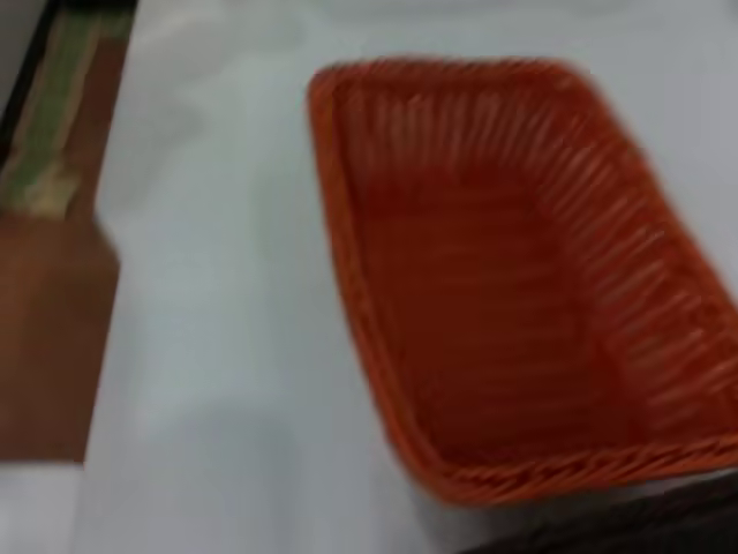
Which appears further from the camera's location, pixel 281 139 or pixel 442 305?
pixel 281 139

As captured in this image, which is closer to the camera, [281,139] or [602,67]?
[281,139]

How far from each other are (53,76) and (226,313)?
141.5 centimetres

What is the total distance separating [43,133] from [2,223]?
0.25 m

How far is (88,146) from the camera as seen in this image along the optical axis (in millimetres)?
1495

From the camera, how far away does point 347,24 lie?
24.49 inches

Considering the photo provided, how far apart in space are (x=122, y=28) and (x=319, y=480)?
164.2 cm

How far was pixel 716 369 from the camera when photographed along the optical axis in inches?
14.50

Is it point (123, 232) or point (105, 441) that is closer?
point (105, 441)

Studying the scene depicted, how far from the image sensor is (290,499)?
368 mm

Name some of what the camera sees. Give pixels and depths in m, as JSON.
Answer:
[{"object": "orange basket", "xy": [507, 289], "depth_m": 0.453}]

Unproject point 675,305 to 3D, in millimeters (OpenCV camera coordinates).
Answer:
(168, 15, 397)

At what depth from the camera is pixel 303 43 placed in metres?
0.60

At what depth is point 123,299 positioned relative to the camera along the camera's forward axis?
42.7 centimetres

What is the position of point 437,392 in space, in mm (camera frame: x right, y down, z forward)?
(35, 66, 400)

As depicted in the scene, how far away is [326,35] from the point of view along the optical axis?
0.61m

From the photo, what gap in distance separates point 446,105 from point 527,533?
0.903 feet

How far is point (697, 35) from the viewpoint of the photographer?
0.68 metres
